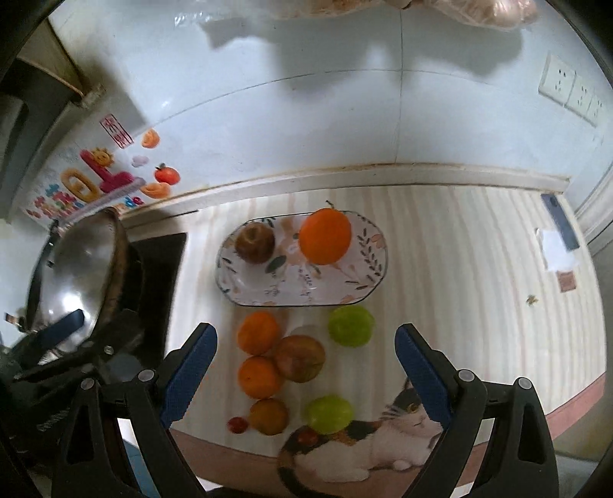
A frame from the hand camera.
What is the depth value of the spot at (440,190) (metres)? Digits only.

0.400

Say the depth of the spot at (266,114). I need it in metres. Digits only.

0.306

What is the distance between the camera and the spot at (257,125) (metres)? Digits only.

0.324

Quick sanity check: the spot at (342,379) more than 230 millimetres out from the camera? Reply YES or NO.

YES.

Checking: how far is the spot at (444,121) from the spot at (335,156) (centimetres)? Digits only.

20.4

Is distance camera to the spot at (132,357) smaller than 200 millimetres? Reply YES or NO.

NO.

